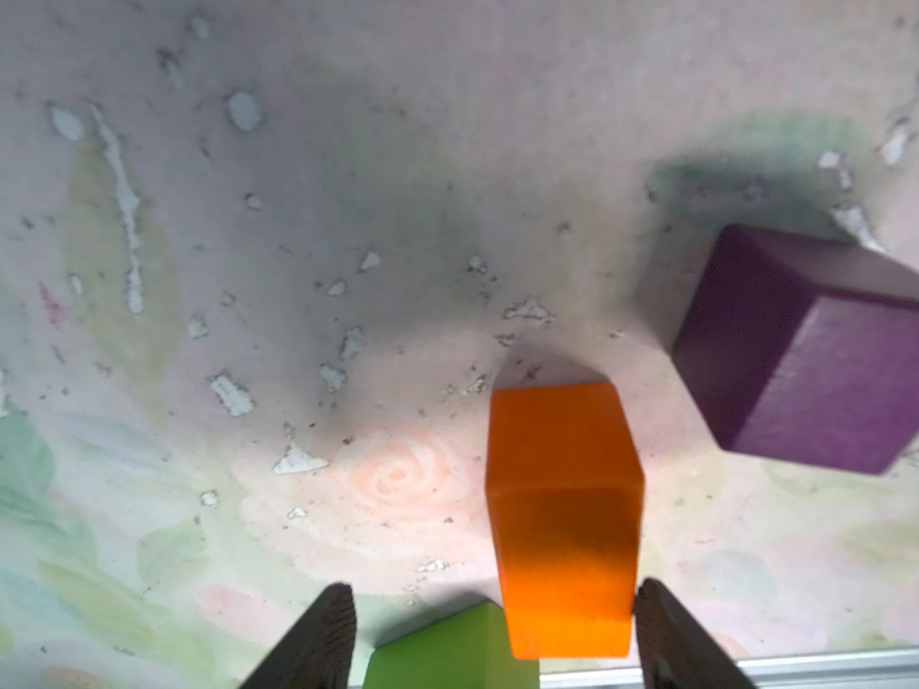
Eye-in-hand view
Measured across, the glossy orange rectangular brick near <559, 531> comes to 2.8 cm.
The longest visible dimension of the glossy orange rectangular brick near <559, 531> is 5.9 cm.
In camera coordinates, the glossy orange rectangular brick near <559, 531> has a depth of 8.3 cm.
